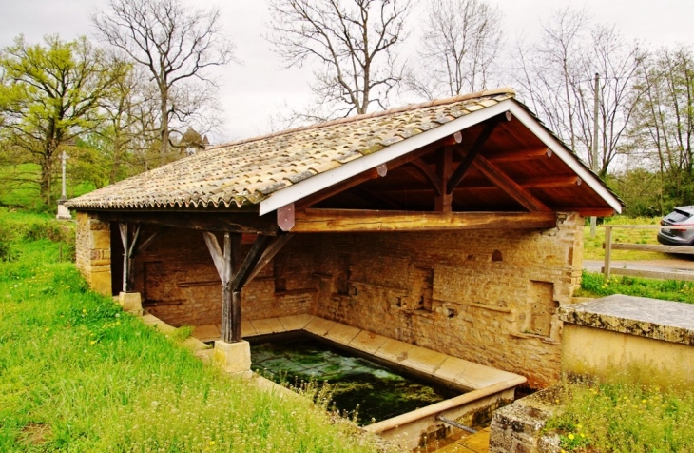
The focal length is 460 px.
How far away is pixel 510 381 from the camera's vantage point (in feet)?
22.6

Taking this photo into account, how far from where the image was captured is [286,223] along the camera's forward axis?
4.05 meters

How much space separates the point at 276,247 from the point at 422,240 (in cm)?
488

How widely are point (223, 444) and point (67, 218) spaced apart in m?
19.2

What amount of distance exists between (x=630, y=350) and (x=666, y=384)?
0.33 metres

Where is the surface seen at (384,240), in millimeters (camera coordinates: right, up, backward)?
(791, -290, -9633)

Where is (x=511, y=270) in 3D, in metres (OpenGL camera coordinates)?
(2.65, -0.71, -7.34)

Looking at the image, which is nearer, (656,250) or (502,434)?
(502,434)

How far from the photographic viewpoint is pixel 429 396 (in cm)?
726

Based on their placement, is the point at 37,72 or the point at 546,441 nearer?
the point at 546,441

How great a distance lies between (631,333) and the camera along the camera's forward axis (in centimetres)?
369

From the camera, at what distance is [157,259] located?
9.70 m

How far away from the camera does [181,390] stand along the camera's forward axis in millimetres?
4035

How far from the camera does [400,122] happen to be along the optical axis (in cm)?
540

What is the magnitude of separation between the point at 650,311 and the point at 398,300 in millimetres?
5581

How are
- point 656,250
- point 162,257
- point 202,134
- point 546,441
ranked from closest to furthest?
point 546,441
point 656,250
point 162,257
point 202,134

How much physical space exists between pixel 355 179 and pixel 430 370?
474 centimetres

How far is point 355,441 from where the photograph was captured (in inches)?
137

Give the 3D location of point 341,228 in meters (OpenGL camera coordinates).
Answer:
(-0.05, -0.02, -4.73)

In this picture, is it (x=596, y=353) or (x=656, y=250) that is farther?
(x=656, y=250)

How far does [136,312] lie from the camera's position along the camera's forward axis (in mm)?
7977

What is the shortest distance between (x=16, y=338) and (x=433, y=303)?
6374 mm

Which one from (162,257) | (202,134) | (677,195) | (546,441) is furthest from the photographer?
(202,134)
